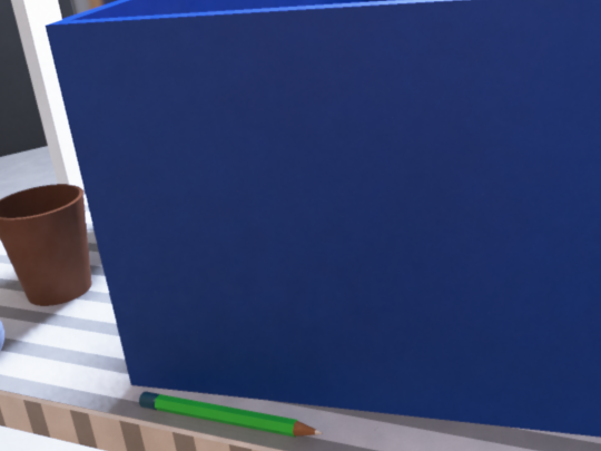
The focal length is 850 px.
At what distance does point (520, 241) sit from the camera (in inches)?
15.47

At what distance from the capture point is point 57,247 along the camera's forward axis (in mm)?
618

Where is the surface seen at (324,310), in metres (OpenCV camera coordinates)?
(0.013, 0.045, 0.449)

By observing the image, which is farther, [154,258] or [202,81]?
[154,258]

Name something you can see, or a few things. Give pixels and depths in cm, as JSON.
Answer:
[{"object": "cup", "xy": [46, 241], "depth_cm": 61.2}, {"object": "pencil", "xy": [226, 414], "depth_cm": 46.9}]

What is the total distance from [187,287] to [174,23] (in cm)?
14.8

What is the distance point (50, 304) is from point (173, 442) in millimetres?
205

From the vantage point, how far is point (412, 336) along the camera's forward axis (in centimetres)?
43.6

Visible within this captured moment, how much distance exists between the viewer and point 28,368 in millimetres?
559

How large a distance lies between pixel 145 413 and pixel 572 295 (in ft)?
0.82

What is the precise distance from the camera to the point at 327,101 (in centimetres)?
39.9

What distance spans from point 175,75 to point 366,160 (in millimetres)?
105

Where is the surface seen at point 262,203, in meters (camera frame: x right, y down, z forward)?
(-0.020, -0.011, 0.435)

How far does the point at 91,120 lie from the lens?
1.482ft

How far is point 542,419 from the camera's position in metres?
0.43

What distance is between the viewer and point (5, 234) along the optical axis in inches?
24.09
